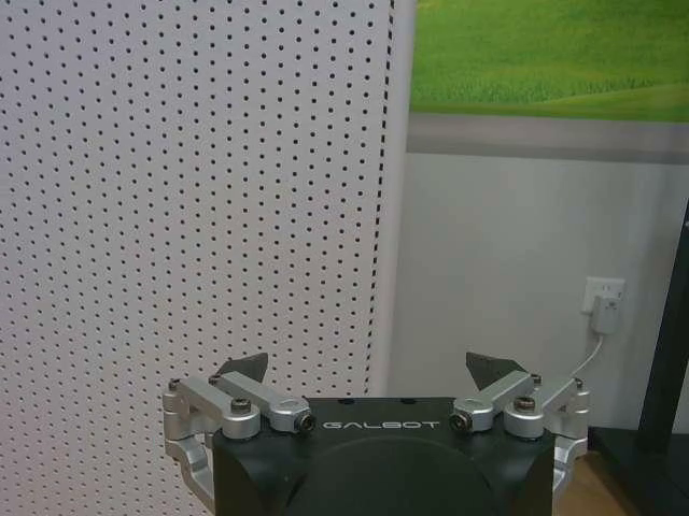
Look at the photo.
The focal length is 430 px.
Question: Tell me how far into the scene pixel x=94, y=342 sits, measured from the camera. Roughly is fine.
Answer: 51 centimeters

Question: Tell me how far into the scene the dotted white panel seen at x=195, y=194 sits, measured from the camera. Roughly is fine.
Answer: 46 centimeters

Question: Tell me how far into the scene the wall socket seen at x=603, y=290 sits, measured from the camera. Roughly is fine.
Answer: 97 centimeters

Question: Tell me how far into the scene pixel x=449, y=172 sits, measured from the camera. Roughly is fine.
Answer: 95 centimeters

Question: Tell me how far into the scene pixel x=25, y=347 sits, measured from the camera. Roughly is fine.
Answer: 52 centimeters

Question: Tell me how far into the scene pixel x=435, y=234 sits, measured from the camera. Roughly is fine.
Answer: 98 centimeters

